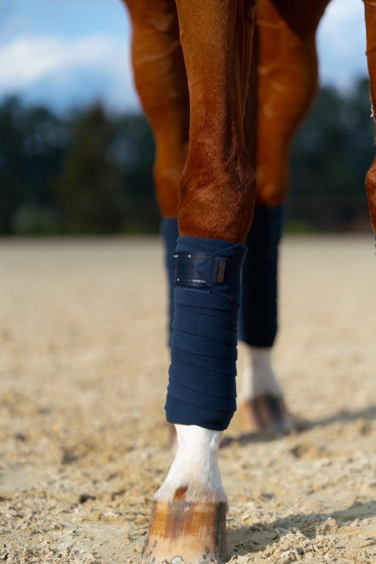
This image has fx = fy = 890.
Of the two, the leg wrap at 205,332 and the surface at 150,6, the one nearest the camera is the leg wrap at 205,332.
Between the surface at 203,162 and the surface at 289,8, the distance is 0.6 m.
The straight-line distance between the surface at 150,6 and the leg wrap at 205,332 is 0.7 m.
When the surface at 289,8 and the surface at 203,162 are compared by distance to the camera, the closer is the surface at 203,162.
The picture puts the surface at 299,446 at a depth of 1.9 m.
